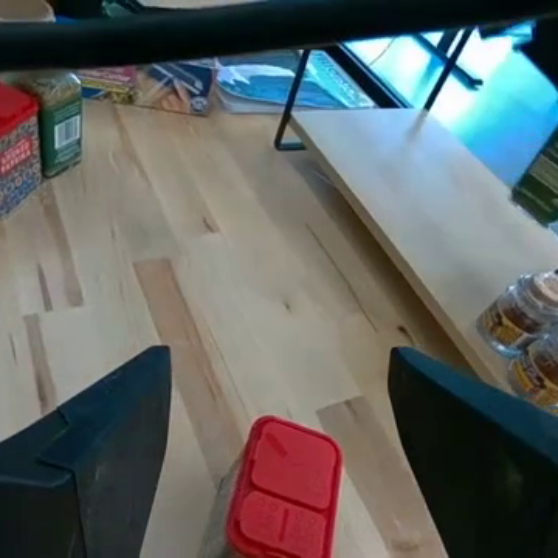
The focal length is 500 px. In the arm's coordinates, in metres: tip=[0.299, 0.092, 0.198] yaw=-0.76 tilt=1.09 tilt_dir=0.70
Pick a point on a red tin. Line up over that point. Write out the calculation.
Red tin: at (284, 484)
Spot straight below the gripper: below the picture
Offset right in the picture ≈ 0.041 m
Offset up in the picture ≈ 0.024 m
Picture right, in the arm's axes = (cos(yaw), sin(yaw)) = (cos(-0.76), sin(-0.76)) = (0.725, -0.689)
Picture up, in the arm's axes = (-sin(yaw), cos(yaw)) = (0.689, 0.725)
Move = offset right × picture right + offset up × picture up = 0.041 × (0.725, -0.689) + 0.024 × (0.689, 0.725) = (0.046, -0.011) m
Target = tip + move = (0.299, 0.092) + (0.046, -0.011) = (0.345, 0.081) m
Distance to move = √(0.046² + (-0.011)²) = 0.047 m
Lined up before the move (within 0.02 m)? 0.047 ≥ 0.02, so no
